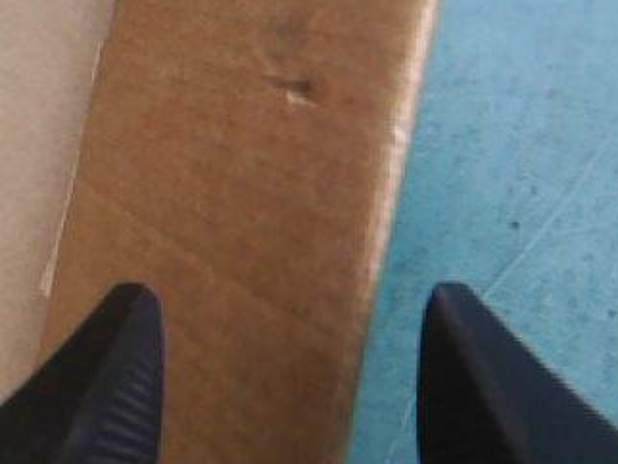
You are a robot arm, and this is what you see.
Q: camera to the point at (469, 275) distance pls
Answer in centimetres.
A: 23.5
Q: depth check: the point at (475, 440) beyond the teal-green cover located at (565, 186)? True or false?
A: false
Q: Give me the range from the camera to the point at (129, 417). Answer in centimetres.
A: 10.3
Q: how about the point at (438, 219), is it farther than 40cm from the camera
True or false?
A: false
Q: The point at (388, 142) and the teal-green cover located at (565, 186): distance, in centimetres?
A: 12.9
